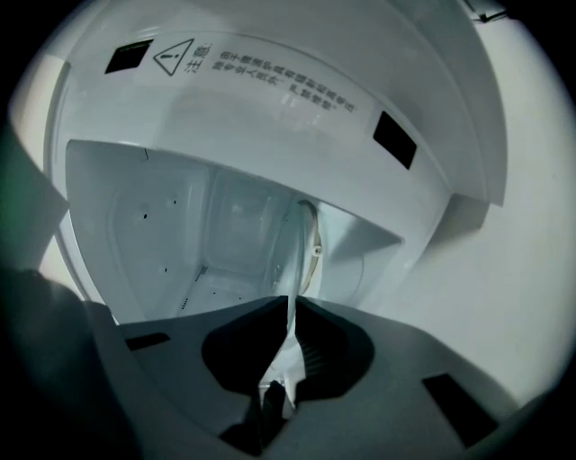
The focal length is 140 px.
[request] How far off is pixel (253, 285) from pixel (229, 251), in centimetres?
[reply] 11.5 centimetres
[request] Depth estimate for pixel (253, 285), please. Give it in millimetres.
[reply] 347 millimetres
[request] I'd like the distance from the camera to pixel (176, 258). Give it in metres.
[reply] 0.214 metres
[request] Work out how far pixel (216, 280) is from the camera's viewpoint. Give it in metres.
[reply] 0.318 metres
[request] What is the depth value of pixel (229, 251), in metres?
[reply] 0.319 metres
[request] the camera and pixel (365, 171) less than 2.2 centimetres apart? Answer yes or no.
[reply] No
